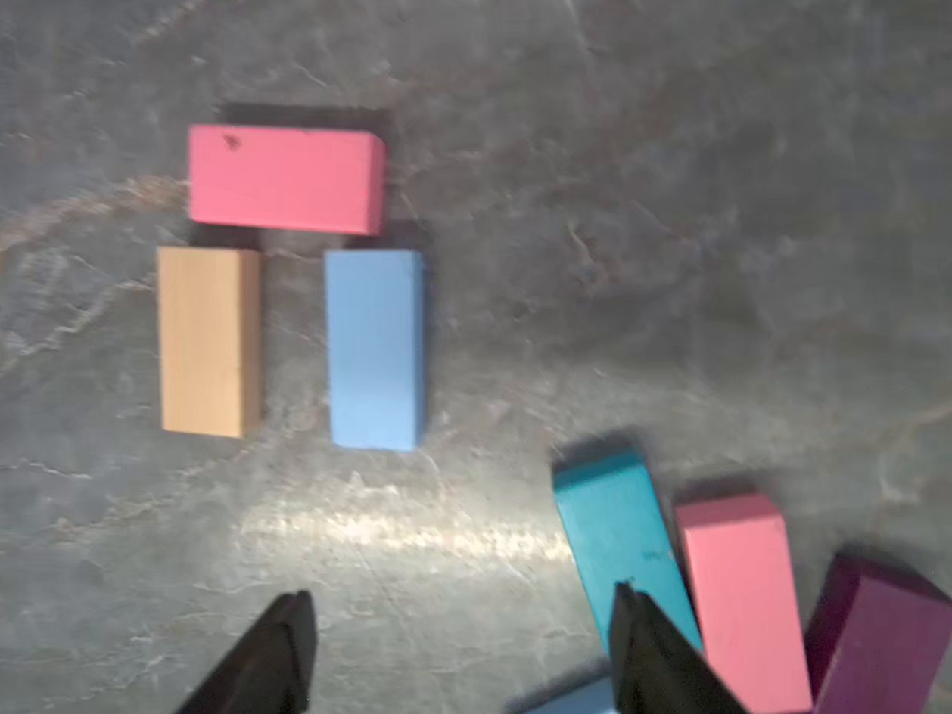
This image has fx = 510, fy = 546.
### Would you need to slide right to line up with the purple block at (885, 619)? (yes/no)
yes

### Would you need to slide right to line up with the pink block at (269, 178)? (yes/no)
no

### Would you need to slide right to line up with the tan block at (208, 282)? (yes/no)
no

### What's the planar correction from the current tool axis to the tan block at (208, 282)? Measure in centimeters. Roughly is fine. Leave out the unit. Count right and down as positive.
[-8, -3]

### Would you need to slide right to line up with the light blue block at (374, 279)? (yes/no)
no

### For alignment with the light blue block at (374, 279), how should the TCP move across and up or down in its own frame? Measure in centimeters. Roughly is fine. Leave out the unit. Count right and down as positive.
[-3, -3]

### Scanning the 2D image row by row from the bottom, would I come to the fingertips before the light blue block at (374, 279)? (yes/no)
yes

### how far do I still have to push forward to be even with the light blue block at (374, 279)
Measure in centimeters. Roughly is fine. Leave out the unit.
9

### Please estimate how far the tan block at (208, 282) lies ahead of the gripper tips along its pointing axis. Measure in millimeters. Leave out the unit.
97

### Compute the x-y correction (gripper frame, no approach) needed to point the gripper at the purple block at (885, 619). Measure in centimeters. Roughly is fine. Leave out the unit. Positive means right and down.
[13, 5]

